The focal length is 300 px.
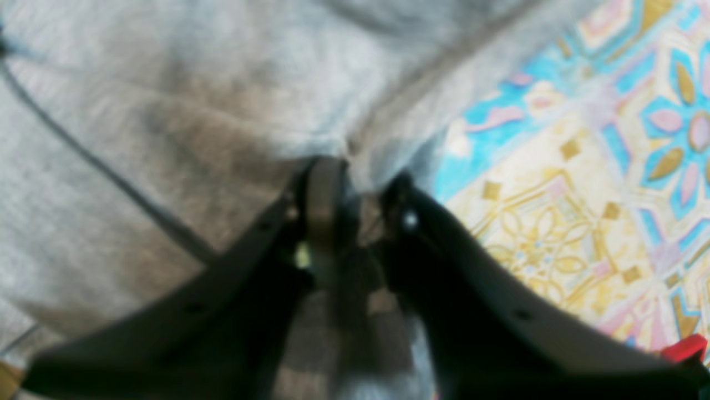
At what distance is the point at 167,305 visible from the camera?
58 mm

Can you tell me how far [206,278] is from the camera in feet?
0.22

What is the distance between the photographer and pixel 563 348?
4.8 cm

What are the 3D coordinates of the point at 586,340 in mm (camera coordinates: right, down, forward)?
(38, 23, 50)

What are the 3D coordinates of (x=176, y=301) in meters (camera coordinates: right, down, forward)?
(-0.035, 0.020, 0.059)

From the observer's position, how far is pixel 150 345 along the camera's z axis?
0.05 meters

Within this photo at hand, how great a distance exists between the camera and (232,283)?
6.4 cm

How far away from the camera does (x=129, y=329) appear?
0.05m

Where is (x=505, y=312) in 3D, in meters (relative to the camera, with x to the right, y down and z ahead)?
(0.028, 0.021, 0.056)

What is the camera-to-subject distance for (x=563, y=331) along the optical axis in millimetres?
52

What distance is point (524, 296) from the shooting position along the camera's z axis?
6.0 centimetres

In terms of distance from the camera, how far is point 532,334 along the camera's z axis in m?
0.05
